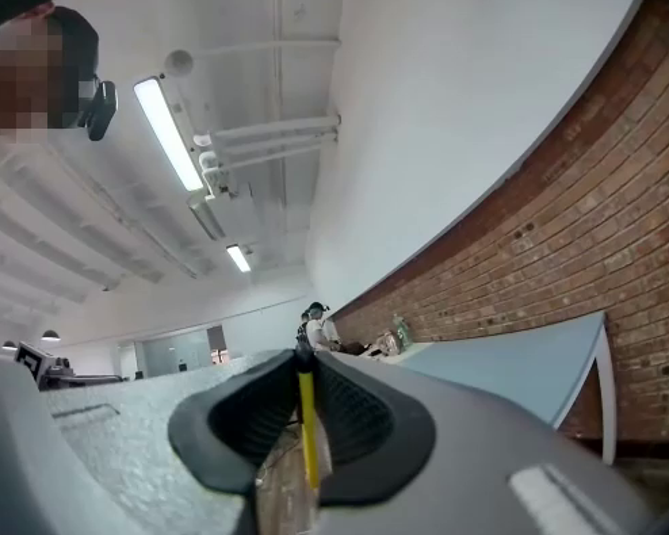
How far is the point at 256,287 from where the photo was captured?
15.648ft

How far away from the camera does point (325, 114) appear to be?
70.20 inches

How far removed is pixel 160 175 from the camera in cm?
180.2

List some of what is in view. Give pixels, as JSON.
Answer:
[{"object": "yellow utility knife", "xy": [305, 432]}]

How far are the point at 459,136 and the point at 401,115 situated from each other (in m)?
0.407

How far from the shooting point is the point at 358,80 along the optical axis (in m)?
1.156

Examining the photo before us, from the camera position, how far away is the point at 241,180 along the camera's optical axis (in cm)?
232.0

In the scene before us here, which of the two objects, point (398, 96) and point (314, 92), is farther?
point (314, 92)

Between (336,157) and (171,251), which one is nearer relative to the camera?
(336,157)

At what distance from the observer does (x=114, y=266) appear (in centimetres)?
293.7

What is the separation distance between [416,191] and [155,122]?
6.437 feet

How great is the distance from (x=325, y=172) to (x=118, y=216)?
113.56 inches

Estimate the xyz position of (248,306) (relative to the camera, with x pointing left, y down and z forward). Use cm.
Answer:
(199.6, 95.2, 455.9)

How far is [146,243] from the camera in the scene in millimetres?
2574

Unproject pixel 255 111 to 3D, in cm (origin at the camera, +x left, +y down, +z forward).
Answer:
(73.5, -151.9, 159.2)

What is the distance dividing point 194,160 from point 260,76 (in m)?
0.979

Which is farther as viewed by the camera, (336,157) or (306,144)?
(336,157)

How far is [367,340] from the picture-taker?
295.2cm
